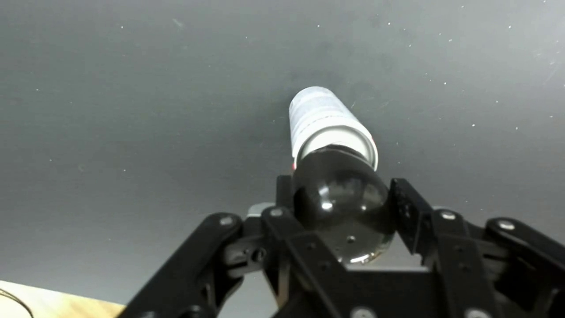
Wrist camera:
nearest pick (the point at 305,187, the point at 293,79) = point at 305,187
nearest pick (the point at 541,223, the point at 88,97) = point at 88,97
camera-to-point at 175,132 distance (cm) = 34
depth reading for the point at 412,37 (cm) = 31
the point at 548,136 depth (from camera) (cm) = 34
